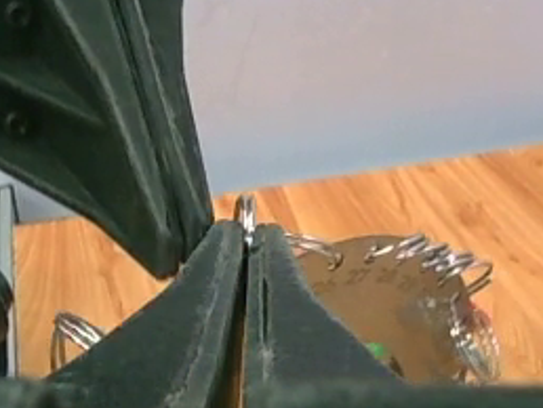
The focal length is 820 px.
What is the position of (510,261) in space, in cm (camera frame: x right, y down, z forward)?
(21.8, 5.2, 74.9)

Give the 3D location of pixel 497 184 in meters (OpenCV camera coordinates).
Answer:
(0.237, -0.022, 0.856)

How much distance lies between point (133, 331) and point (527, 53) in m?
0.904

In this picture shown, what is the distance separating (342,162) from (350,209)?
12.8 cm

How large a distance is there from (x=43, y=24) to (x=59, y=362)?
49.2 cm

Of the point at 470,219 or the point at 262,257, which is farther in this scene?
the point at 470,219

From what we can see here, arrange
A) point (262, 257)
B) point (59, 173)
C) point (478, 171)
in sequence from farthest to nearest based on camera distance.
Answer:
point (478, 171) → point (59, 173) → point (262, 257)

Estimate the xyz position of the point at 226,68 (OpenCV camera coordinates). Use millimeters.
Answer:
(-46, -139, 830)

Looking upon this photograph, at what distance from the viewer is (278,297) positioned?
0.350 ft

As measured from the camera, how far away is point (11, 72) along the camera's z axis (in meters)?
0.200

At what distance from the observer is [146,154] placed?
0.175 meters

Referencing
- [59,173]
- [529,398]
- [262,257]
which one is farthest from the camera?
[59,173]

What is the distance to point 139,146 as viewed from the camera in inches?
6.90

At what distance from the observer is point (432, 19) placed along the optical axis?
2.836ft

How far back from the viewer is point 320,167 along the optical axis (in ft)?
3.048

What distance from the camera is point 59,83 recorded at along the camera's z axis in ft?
0.646

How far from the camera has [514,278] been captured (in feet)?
2.393

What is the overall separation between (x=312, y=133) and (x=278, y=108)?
0.178 feet

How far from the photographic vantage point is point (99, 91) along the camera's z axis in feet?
0.587

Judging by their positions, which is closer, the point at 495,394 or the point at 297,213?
the point at 495,394

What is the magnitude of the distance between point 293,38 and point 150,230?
0.683 metres

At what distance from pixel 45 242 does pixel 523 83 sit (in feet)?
1.846

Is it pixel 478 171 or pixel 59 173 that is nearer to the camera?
pixel 59 173
